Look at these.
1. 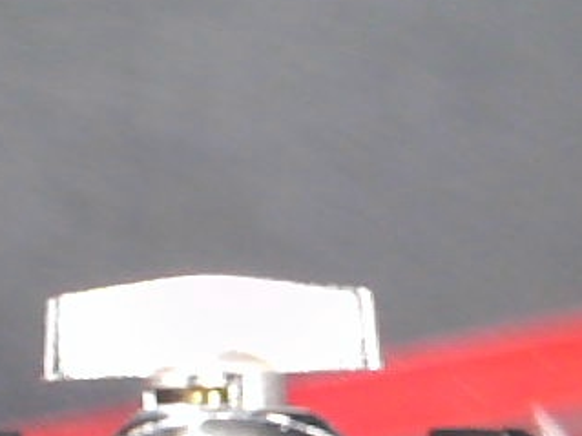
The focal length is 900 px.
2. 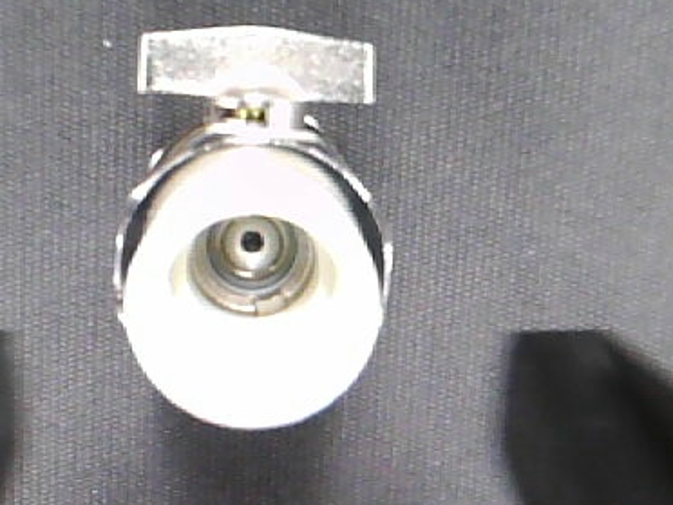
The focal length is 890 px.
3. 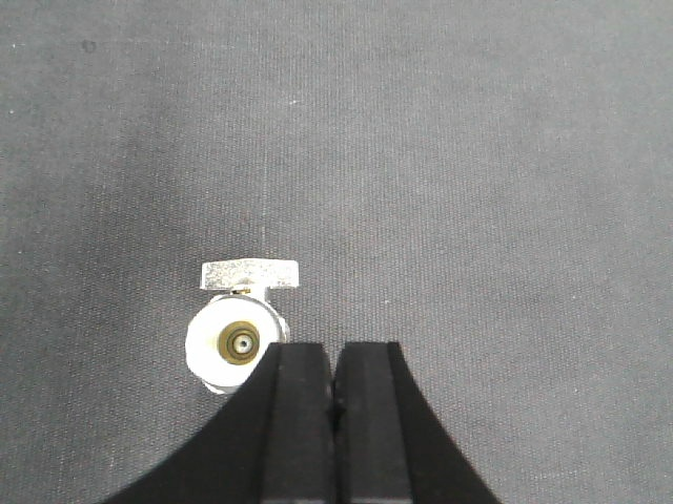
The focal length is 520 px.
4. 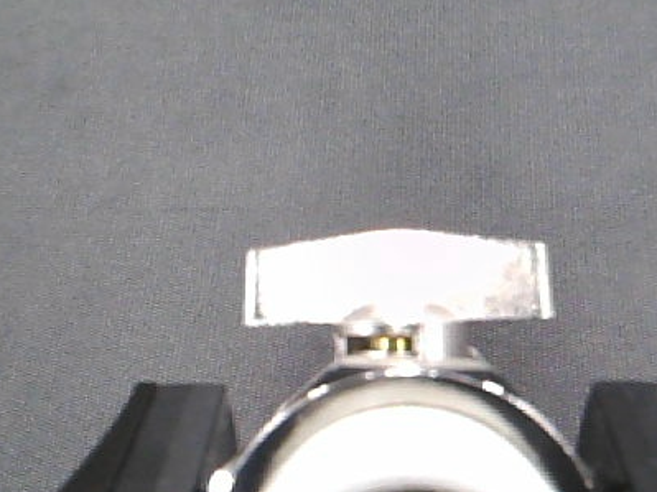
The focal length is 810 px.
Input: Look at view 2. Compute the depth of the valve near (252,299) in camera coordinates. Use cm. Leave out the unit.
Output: 17.7
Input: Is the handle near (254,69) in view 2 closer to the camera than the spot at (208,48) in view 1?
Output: yes
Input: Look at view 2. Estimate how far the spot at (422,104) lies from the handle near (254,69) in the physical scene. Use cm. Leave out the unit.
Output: 5.9
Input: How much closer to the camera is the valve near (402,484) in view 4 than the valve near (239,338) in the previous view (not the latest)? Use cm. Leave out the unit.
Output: 13.3
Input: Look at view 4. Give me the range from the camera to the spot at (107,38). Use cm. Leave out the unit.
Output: 45.4
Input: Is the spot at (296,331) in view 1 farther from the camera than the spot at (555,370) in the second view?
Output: yes
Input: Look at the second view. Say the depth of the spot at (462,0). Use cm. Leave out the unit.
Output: 21.2
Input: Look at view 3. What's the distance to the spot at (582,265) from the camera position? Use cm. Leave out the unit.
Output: 30.3
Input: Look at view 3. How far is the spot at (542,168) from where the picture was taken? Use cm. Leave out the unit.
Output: 31.7
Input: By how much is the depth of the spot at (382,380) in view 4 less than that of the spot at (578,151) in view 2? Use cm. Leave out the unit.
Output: 12.3
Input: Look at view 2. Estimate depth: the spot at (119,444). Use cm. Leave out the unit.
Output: 23.2
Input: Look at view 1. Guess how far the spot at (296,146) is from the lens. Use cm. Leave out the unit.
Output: 44.3
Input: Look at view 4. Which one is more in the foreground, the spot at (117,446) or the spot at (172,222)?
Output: spot at (117,446)
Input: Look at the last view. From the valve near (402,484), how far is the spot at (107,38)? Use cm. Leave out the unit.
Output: 41.3
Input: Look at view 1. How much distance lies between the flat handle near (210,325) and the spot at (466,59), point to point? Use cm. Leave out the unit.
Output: 39.4
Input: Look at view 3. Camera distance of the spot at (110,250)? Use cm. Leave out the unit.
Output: 29.6
